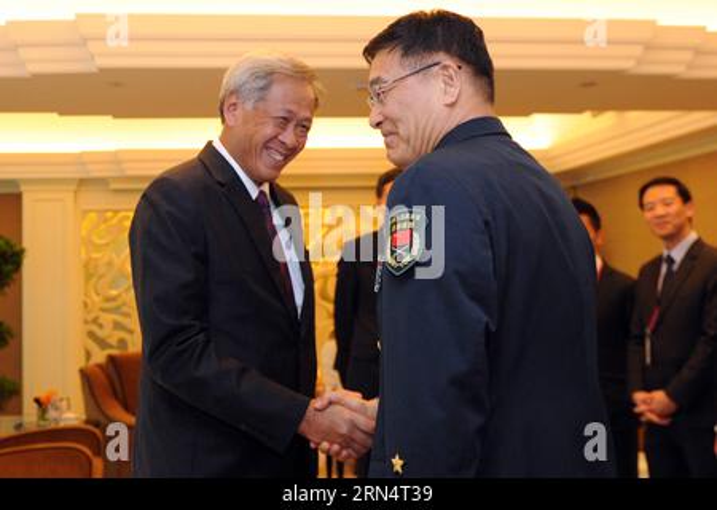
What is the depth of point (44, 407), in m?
5.246
